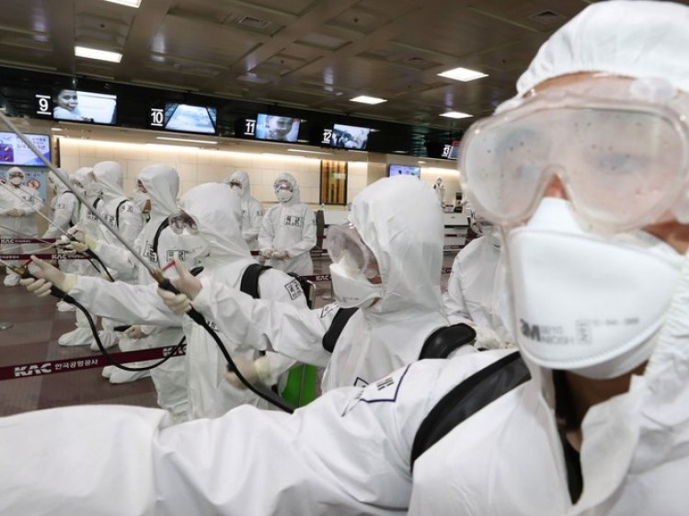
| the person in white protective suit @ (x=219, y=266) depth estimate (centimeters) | 245.8 |
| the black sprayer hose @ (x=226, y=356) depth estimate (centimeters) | 184.4 |
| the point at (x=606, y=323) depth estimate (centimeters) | 78.8 |
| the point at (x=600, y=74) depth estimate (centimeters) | 83.8 |
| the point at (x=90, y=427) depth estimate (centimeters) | 89.9 |
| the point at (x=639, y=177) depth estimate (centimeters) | 80.2 |
